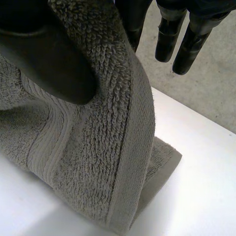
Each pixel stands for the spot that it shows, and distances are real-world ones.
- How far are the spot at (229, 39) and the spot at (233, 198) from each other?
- about 428 millimetres
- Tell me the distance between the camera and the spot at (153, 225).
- about 275 millimetres
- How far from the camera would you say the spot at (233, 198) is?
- about 373 millimetres
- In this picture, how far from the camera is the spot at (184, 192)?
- about 345 millimetres
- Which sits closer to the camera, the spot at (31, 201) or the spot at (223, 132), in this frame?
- the spot at (31, 201)
